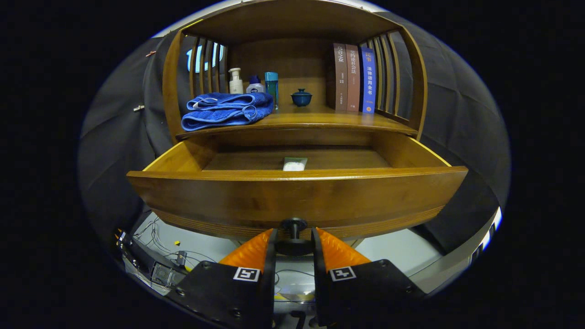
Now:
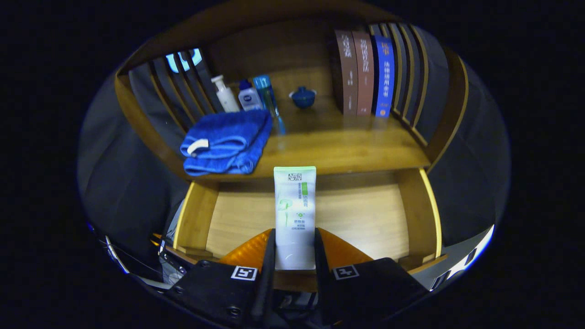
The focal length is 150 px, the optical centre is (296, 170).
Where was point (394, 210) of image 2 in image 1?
hidden
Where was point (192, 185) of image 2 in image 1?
[183, 141]
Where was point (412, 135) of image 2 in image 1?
[395, 119]
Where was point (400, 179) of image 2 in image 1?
[393, 159]
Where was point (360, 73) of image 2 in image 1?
[349, 74]
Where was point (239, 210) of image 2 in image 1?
hidden
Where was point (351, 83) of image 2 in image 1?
[342, 82]
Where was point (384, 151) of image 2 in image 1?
[374, 122]
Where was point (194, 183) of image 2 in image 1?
[185, 140]
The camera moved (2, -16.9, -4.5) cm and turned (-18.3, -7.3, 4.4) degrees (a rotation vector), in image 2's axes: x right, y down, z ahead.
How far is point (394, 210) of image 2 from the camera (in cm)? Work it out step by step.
In image 1: hidden, so can't triangulate
Depth by eye ≈ 27.9 cm
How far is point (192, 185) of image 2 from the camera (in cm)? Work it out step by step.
In image 1: (183, 141)
Lens distortion: too large to triangulate
Depth by eye ≈ 29.1 cm
